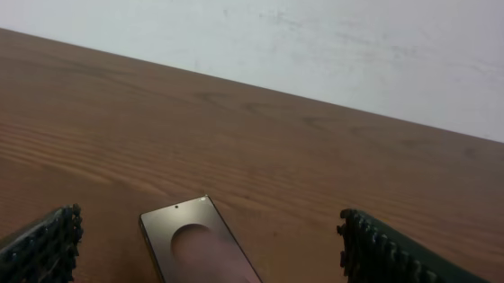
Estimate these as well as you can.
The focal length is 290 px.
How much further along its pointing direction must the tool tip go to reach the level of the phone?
11.0 cm

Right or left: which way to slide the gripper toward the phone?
left

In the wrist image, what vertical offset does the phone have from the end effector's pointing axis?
14.9 cm down

